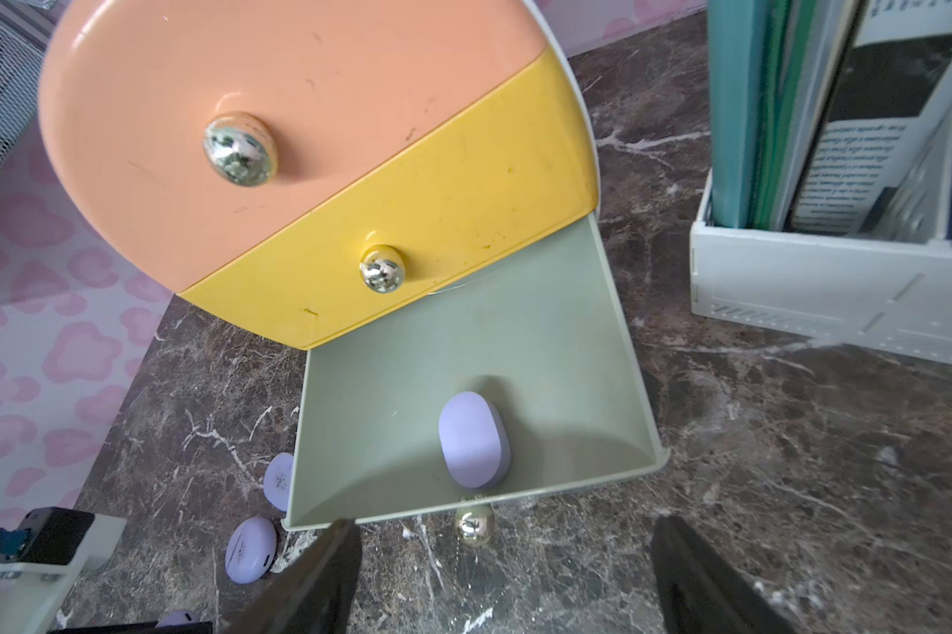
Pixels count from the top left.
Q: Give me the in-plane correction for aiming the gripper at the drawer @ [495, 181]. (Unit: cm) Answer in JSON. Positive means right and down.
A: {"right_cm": -0.4, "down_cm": -6.9}
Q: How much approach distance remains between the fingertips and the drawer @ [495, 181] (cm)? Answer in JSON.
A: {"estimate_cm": 11.9}
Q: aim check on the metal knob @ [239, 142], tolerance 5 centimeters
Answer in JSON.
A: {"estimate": false}
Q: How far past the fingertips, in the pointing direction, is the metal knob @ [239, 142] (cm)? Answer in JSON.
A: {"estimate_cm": 7.8}
